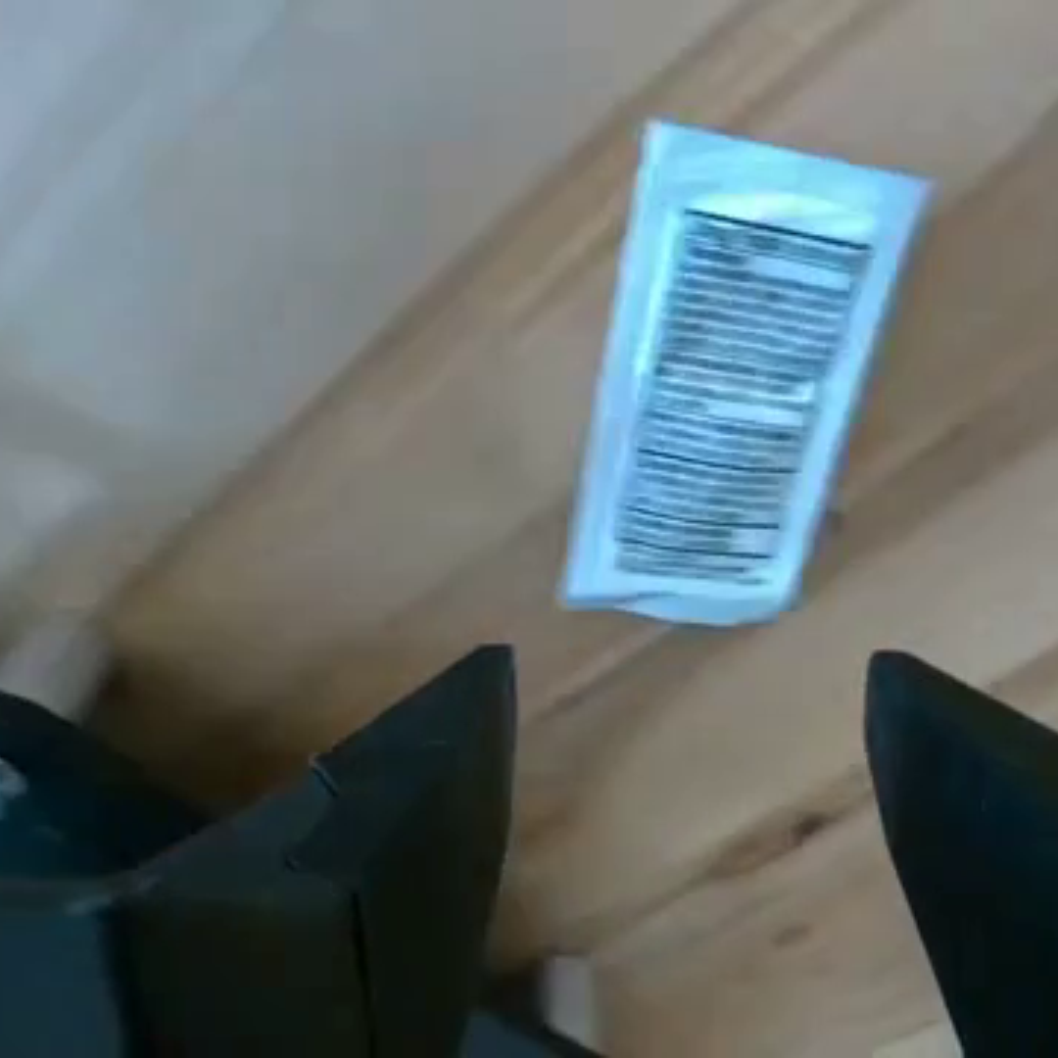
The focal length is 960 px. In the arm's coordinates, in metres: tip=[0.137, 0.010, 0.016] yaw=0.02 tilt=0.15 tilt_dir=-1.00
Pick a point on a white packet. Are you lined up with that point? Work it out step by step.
White packet: pixel (768, 224)
Going straight down, the gripper lands at: (682, 600)
Offset right in the picture ≈ 0.008 m
Offset up in the picture ≈ 0.049 m
Picture right, in the arm's axes = (cos(yaw), sin(yaw)) = (cos(0.02), sin(0.02)) = (1.000, 0.020)
Picture up, in the arm's axes = (-sin(yaw), cos(yaw)) = (-0.020, 1.000)
Move = offset right · picture right + offset up · picture up = 0.008 · (1.000, 0.020) + 0.049 · (-0.020, 1.000) = (0.007, 0.049) m
New position = tip + move = (0.137, 0.010) + (0.007, 0.049) = (0.144, 0.059) m
Distance to move = √(0.007² + 0.049²) = 0.049 m
Lined up (within 0.02 m)? 0.049 ≥ 0.02, so no
